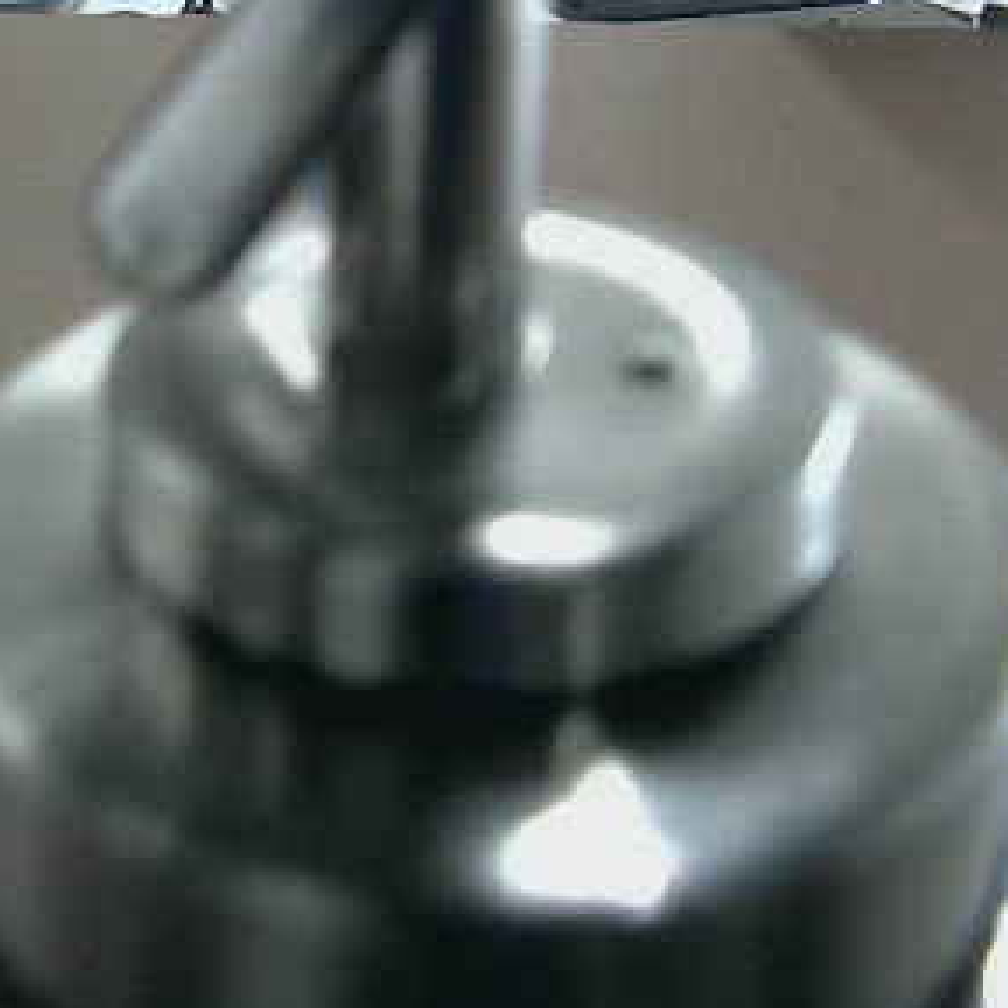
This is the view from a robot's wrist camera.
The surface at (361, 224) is 16 centimeters above the tabletop.
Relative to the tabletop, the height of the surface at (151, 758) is 13 centimeters.
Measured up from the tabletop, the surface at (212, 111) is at 17 centimeters.
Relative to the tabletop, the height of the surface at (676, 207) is 0 centimeters.
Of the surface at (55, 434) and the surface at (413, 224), the surface at (413, 224) is higher.
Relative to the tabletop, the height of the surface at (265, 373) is 15 centimeters.
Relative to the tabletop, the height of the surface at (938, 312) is 0 centimeters.
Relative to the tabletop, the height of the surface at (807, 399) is 15 centimeters.
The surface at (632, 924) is 13 centimeters above the tabletop.
